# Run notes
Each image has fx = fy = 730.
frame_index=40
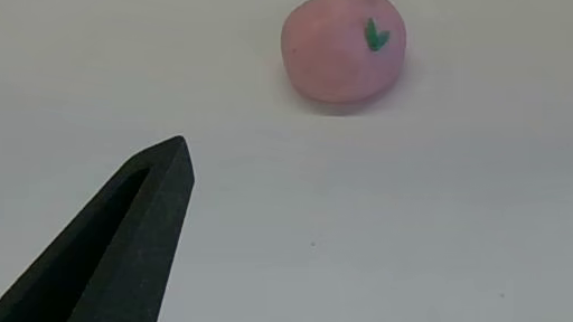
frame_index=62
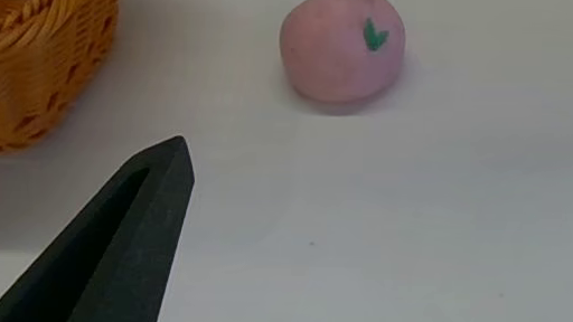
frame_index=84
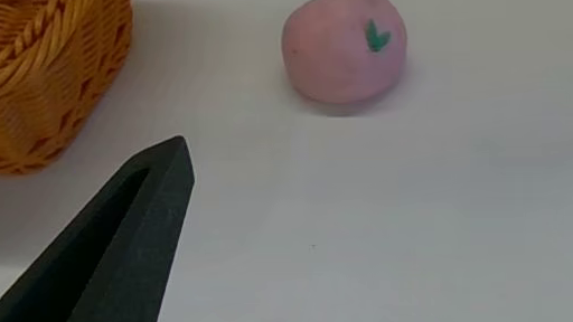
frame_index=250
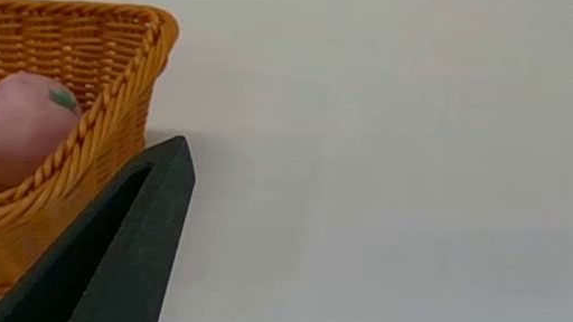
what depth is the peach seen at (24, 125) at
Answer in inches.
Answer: 15.2 in.
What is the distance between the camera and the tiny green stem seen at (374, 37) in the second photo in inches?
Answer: 13.6 in.
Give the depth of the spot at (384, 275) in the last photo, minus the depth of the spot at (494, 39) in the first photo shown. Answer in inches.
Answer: -2.7 in.
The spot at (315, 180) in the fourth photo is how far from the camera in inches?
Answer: 15.6 in.
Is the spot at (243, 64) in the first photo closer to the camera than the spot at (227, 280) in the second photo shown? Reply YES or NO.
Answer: NO.
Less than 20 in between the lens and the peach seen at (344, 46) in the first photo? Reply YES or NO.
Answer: YES.
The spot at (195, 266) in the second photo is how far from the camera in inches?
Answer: 11.6 in.
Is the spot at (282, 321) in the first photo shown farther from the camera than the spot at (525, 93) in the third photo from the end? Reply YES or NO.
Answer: NO.
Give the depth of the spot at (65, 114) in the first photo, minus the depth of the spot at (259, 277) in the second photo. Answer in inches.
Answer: 2.7 in.
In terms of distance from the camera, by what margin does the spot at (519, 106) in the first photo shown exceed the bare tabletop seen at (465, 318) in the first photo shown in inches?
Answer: 3.5 in.
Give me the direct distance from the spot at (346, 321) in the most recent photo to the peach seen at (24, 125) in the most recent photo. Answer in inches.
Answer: 7.8 in.
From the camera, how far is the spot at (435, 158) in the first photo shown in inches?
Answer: 13.3 in.
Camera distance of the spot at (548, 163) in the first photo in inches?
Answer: 13.2 in.
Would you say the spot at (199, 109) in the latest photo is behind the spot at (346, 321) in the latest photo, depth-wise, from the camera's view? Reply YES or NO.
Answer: YES.
